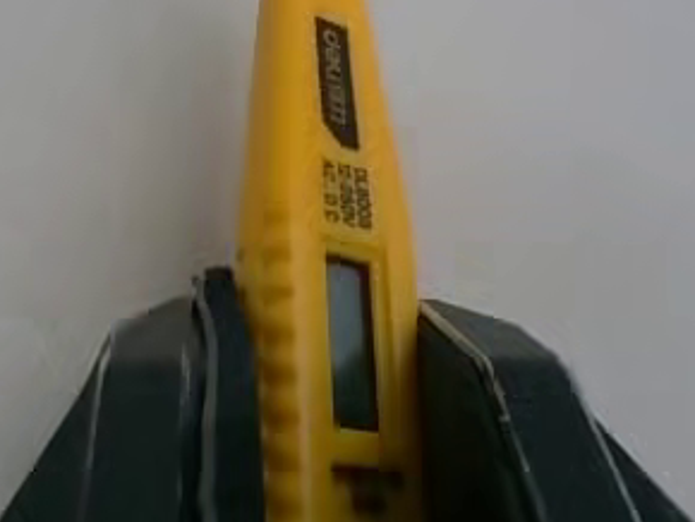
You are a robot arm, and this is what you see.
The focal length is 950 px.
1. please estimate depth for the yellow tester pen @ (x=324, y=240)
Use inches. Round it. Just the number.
3
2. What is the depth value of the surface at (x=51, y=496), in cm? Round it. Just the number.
6
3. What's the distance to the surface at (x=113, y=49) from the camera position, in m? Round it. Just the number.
0.13
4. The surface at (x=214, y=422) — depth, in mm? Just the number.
67
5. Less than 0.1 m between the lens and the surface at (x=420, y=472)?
yes
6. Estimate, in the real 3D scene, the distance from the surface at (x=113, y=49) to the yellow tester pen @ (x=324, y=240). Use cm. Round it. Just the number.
6
